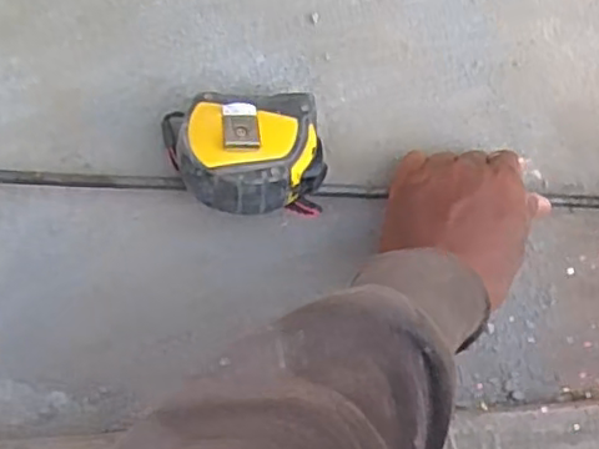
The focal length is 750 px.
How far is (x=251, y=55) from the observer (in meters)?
0.457

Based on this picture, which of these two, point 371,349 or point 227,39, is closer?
point 371,349

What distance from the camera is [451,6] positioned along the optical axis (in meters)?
0.479

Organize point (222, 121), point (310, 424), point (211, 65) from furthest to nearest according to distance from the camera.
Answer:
point (211, 65) → point (222, 121) → point (310, 424)

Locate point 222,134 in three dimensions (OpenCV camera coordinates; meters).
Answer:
(-0.041, -0.048, 0.400)

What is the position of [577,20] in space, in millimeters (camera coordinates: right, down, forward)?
(180, -132, 492)

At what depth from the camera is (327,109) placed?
45.8 centimetres

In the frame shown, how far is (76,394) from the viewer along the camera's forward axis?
1.406ft

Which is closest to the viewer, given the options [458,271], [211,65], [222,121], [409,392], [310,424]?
[310,424]

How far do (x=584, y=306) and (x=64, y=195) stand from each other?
324 millimetres

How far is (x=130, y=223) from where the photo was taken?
0.433m

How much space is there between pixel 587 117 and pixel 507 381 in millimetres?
175

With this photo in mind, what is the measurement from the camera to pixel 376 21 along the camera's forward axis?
47.1cm

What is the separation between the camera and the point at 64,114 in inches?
17.06

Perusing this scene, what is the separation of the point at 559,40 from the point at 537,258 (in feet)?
0.465

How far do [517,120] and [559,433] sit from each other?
0.191 m

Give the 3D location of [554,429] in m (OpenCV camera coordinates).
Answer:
(0.148, 0.119, 0.440)

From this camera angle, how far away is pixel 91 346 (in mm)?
430

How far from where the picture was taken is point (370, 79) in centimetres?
46.6

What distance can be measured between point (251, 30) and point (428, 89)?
4.54 inches

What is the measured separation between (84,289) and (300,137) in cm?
15.1

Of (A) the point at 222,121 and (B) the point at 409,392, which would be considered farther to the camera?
(A) the point at 222,121

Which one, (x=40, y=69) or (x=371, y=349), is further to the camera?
(x=40, y=69)
